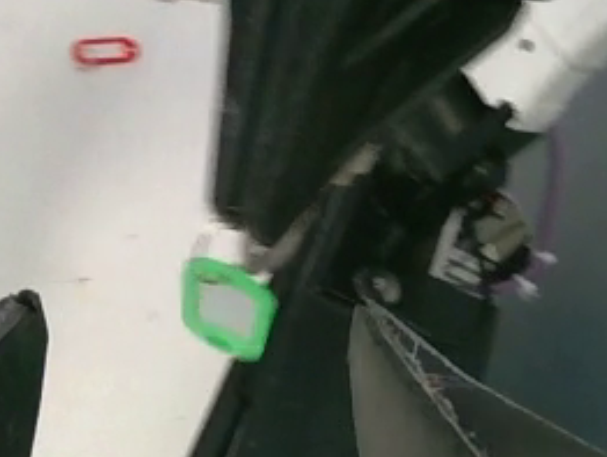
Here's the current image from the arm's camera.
Of the spot at x=72, y=156 and the fob at x=228, y=307, the one with the larger depth is the spot at x=72, y=156.
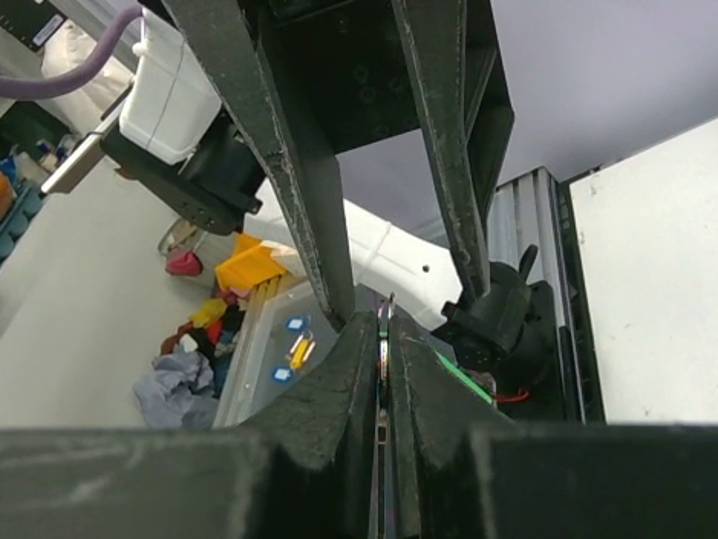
Of the spot at x=655, y=0 and the spot at x=310, y=299, the one with the larger depth is the spot at x=310, y=299.
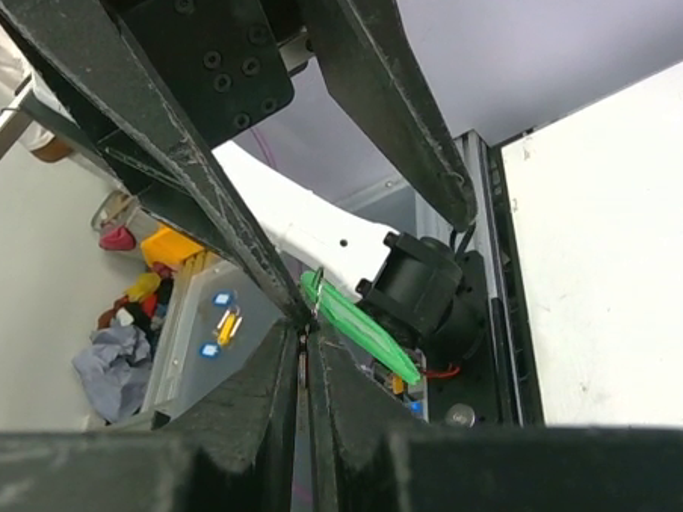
Of the spot at x=307, y=194 and the spot at x=100, y=391, the one with the larger depth is the spot at x=100, y=391.
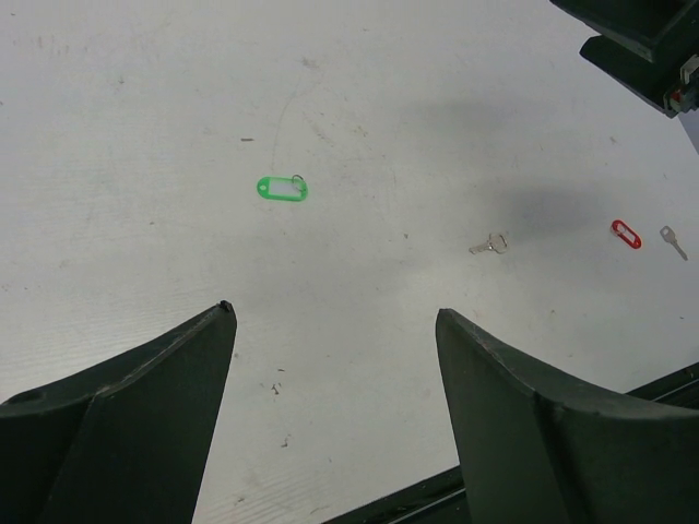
Of the fob at x=286, y=190 and the spot at x=623, y=346, the one with the larger depth is the spot at x=623, y=346.
